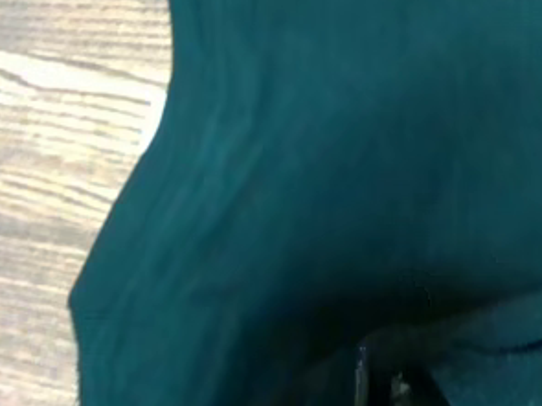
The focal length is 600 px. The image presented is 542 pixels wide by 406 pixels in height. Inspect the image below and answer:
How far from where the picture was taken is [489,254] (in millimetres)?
229

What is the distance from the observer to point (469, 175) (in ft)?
0.753

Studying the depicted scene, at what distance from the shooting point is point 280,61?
9.74 inches

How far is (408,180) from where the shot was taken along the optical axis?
237 millimetres

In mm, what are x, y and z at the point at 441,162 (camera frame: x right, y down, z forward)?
(69, -16, 232)

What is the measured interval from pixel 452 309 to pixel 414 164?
60 millimetres

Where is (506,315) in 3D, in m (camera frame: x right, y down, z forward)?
(0.093, 0.045, 0.226)

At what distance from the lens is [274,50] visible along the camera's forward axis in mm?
248

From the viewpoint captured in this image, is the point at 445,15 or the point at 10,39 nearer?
the point at 445,15

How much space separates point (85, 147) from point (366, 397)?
22.1cm

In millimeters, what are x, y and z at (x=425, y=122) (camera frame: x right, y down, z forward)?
(62, -32, 233)

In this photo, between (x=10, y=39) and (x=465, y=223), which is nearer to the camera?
(x=465, y=223)

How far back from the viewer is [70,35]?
273mm

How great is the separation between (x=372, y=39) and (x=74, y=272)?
0.531 feet

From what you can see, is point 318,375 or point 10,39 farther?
point 10,39

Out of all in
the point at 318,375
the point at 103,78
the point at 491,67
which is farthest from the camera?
the point at 103,78

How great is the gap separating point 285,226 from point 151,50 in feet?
0.311

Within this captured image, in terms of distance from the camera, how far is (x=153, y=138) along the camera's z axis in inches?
10.44

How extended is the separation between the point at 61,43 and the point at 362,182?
14.4 cm

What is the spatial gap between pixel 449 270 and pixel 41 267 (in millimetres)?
175

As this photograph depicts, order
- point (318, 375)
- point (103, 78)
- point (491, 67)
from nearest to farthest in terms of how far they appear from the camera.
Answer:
1. point (491, 67)
2. point (318, 375)
3. point (103, 78)

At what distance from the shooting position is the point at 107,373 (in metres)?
0.274

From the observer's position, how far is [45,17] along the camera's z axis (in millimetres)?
276
